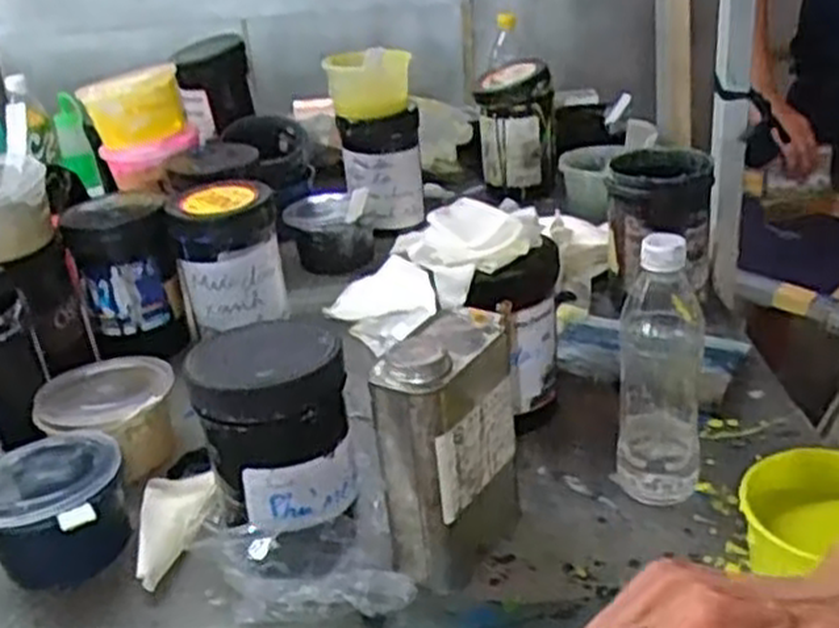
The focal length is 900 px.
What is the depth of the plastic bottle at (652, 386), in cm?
66.7
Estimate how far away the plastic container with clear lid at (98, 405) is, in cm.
79.1
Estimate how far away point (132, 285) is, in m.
0.92
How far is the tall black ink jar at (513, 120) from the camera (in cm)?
127.5
